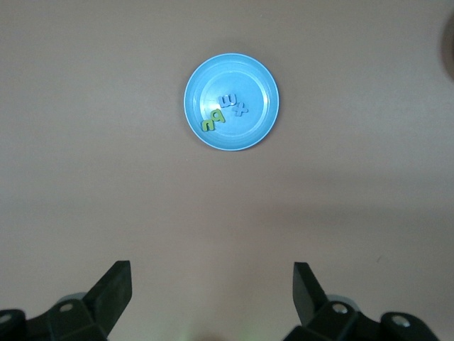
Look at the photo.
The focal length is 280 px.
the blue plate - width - 0.20 m
